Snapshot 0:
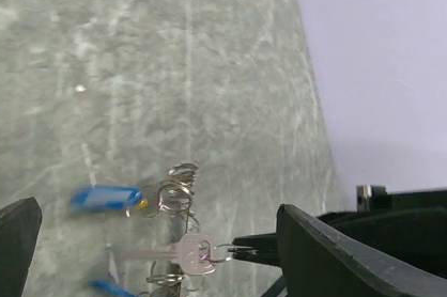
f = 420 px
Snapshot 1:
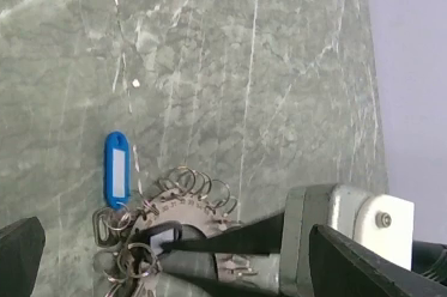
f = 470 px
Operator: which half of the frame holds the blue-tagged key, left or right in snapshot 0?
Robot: left
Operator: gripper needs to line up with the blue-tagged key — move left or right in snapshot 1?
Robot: left
